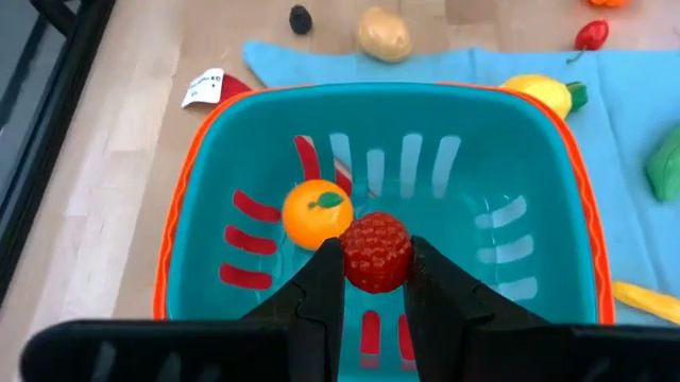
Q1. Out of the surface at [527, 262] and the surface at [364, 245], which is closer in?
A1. The surface at [364, 245]

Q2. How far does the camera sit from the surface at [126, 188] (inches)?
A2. 12.3 inches

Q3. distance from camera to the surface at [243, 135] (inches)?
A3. 9.0 inches

